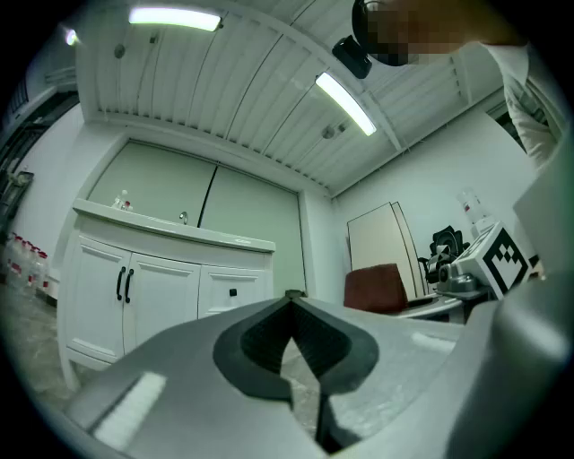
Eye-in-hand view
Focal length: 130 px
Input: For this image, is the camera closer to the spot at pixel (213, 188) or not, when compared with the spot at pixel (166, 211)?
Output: No
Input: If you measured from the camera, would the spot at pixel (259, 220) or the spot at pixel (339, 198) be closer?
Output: spot at pixel (259, 220)
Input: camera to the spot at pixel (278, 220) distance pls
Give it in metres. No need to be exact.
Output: 2.4
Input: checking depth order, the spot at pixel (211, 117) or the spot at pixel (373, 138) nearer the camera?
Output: spot at pixel (211, 117)
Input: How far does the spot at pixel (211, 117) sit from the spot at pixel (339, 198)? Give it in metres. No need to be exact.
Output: 3.1
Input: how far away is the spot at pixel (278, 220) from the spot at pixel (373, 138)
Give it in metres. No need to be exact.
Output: 2.3
